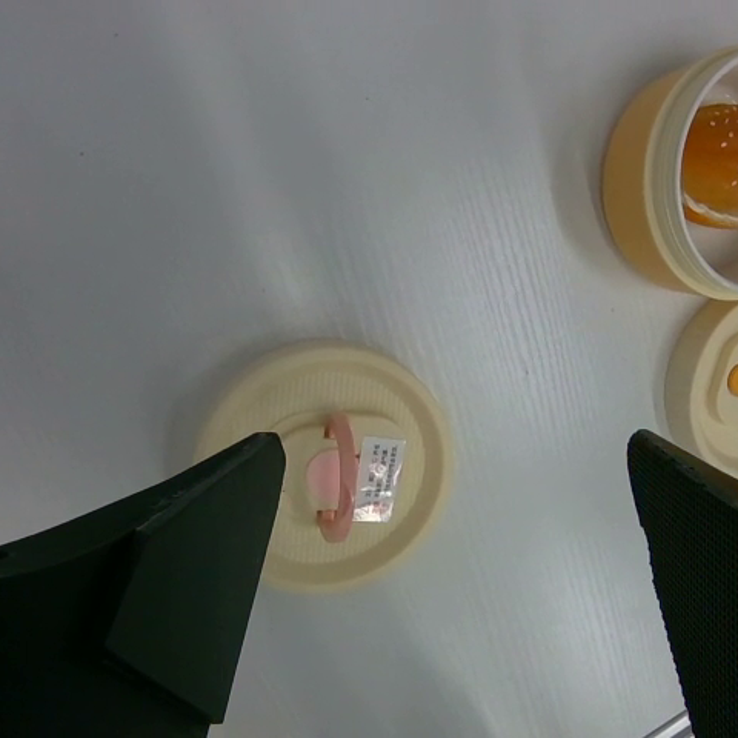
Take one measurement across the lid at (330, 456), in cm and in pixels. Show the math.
Real size ≈ 11.3 cm
Edges: (275, 352), (388, 564)
Apparent size = √((388 − 275)² + (564 − 352)²) = 240 px
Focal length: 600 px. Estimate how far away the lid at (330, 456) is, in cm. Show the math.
Depth = focal length × real size ÷ apparent size = 600 × 11.3 ÷ 240 = 28.2 cm
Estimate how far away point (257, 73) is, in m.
0.240
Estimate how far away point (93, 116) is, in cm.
22.3
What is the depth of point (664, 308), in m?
0.331
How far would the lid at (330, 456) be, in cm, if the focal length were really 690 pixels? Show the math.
Depth = focal length × real size ÷ apparent size = 690 × 11.3 ÷ 240 = 32.5 cm
